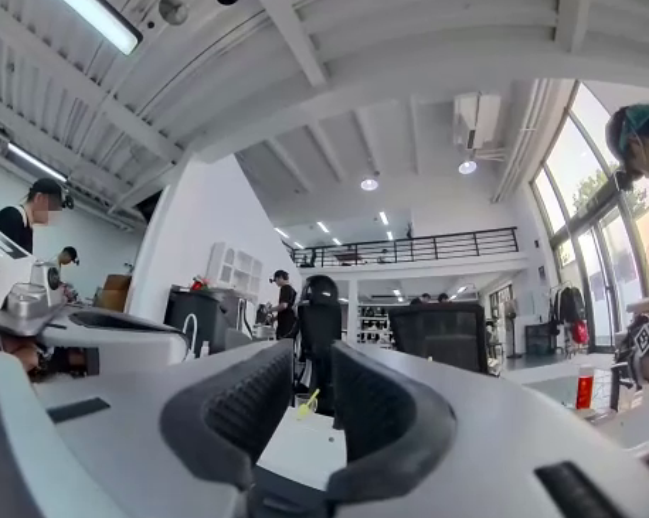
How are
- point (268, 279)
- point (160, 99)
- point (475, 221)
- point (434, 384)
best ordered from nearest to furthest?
1. point (434, 384)
2. point (160, 99)
3. point (268, 279)
4. point (475, 221)

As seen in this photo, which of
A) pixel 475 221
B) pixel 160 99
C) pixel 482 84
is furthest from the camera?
pixel 475 221

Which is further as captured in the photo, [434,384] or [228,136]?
[228,136]

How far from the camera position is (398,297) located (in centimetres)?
578.7

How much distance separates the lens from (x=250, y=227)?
366.6cm

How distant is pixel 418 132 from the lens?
455.7 cm

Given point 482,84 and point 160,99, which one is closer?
point 482,84

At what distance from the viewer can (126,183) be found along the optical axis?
8.326 ft

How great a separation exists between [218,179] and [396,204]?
16.160 feet

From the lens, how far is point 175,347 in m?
0.135

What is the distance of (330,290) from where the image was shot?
122.2cm

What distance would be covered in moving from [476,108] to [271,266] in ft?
17.578

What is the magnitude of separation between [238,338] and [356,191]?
6048mm

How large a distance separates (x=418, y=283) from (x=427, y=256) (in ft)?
2.536

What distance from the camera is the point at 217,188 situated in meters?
2.958

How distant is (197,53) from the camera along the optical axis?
1.012m

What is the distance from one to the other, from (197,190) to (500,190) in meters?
6.888

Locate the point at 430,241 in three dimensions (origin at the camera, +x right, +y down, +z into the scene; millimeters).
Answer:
(2963, -458, 5700)

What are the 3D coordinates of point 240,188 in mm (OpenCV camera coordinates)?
(-1476, -1216, 3454)

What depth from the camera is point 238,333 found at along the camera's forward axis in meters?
1.221

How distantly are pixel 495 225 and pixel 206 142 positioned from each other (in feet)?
22.494

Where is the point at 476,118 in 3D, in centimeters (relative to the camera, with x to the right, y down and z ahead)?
(321.5, -282.8, 338.9)

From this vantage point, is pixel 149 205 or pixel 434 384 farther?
pixel 149 205
